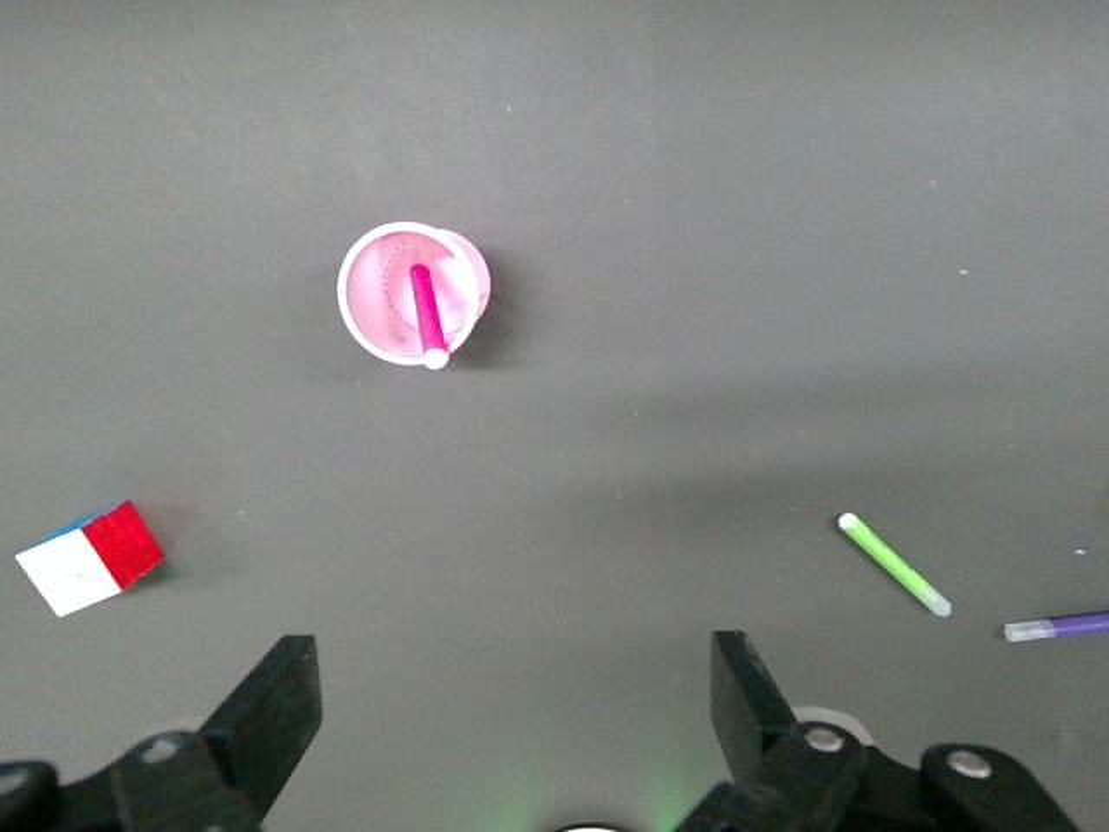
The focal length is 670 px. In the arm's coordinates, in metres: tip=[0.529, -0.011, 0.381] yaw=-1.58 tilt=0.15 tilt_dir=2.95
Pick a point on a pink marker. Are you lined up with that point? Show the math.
Pink marker: at (437, 356)
Spot straight below the gripper: (559, 387)
Offset right in the image ≈ -0.072 m
Offset up in the image ≈ 0.042 m
Image right, in the arm's axes = (cos(yaw), sin(yaw)) = (cos(-1.58), sin(-1.58)) = (-0.009, -1.000)
Image up, in the arm's axes = (-sin(yaw), cos(yaw)) = (1.000, -0.009)
Move = offset right × image right + offset up × image up = -0.072 × (-0.009, -1.000) + 0.042 × (1.000, -0.009) = (0.043, 0.072) m
Goal = tip + move = (0.529, -0.011) + (0.043, 0.072) = (0.572, 0.061) m
Length of the move = √(0.043² + 0.072²) = 0.084 m
Lined up (within 0.02 m)? 0.084 ≥ 0.02, so no
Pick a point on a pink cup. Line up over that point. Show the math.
Pink cup: at (378, 307)
Spot straight below the gripper: (559, 387)
Offset right in the image ≈ -0.130 m
Offset up in the image ≈ 0.068 m
Image right, in the arm's axes = (cos(yaw), sin(yaw)) = (cos(-1.58), sin(-1.58)) = (-0.009, -1.000)
Image up, in the arm's axes = (-sin(yaw), cos(yaw)) = (1.000, -0.009)
Move = offset right × image right + offset up × image up = -0.130 × (-0.009, -1.000) + 0.068 × (1.000, -0.009) = (0.069, 0.129) m
Goal = tip + move = (0.529, -0.011) + (0.069, 0.129) = (0.598, 0.118) m
Length of the move = √(0.069² + 0.129²) = 0.146 m
Lined up before moving (within 0.02 m)? 0.146 ≥ 0.02, so no
